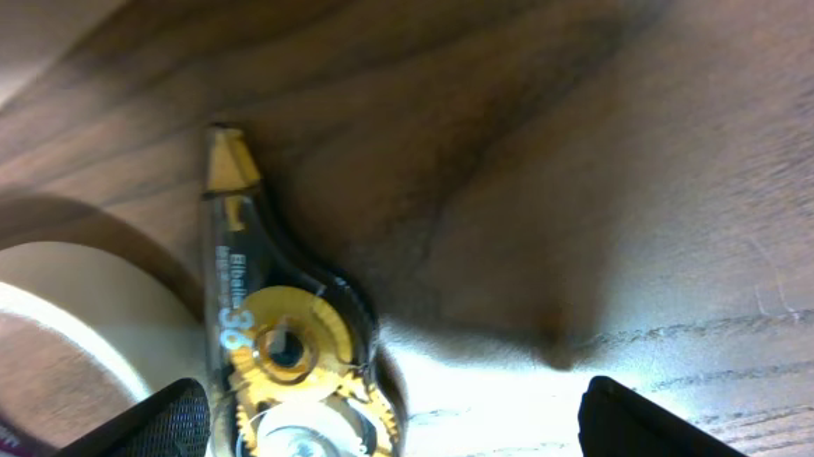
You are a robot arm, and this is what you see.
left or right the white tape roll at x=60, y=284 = left
